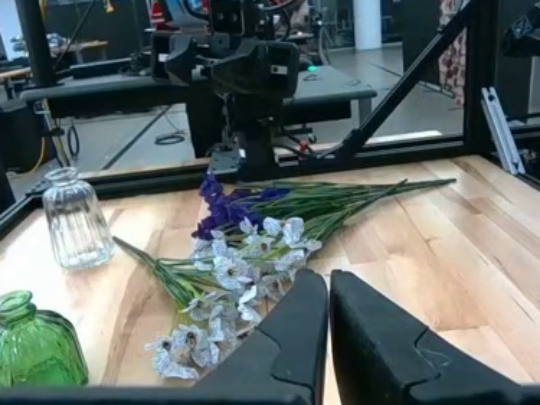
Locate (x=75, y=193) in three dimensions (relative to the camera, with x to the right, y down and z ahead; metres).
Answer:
(-0.215, -0.009, 0.522)

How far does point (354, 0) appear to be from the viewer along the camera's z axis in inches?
192.15

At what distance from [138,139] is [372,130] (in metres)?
3.78

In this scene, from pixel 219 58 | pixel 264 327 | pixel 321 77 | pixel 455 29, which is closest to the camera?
pixel 264 327

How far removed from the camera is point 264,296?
427 millimetres

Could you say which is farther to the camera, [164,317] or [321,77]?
[321,77]

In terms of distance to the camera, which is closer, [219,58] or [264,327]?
[264,327]

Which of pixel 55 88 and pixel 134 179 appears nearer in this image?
pixel 134 179

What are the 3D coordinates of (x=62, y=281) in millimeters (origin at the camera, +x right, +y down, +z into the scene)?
(-228, 87, 518)

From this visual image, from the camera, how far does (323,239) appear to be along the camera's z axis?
534 millimetres

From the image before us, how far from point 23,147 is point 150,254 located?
4.47 meters

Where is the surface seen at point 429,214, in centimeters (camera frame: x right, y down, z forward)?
(19.8, 1.4, 57.0)

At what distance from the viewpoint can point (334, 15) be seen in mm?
4914

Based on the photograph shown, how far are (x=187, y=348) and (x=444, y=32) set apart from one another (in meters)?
0.60

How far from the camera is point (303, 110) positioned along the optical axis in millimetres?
1070

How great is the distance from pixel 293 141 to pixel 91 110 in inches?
20.55

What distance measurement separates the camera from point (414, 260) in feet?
1.54

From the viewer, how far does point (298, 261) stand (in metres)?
0.45

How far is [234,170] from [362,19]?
471.8cm

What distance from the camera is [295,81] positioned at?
555mm

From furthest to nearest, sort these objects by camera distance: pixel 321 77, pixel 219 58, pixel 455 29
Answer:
pixel 321 77 → pixel 455 29 → pixel 219 58

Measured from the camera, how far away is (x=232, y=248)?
49.5 centimetres

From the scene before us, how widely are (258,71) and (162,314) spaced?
11.48 inches
